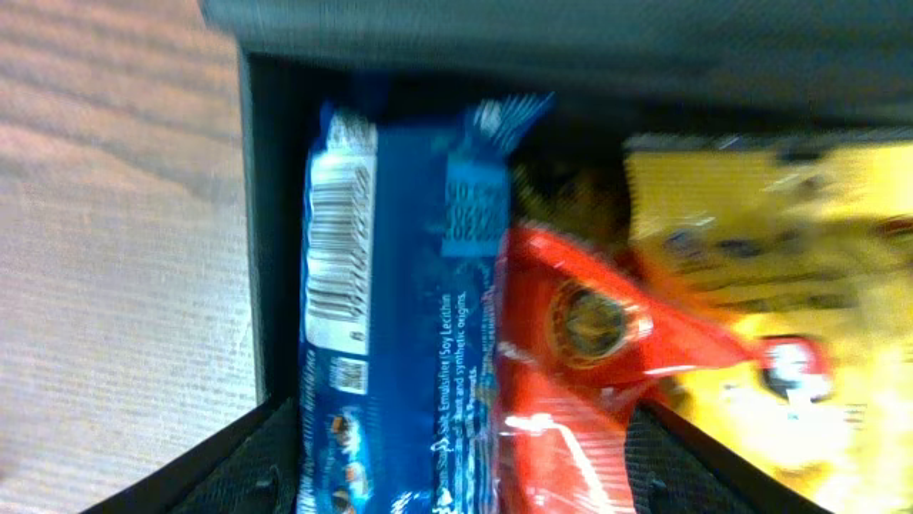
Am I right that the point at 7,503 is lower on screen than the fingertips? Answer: yes
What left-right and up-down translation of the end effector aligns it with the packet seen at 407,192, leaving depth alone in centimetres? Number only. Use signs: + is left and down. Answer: +1.0, -4.2
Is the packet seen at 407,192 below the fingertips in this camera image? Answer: no
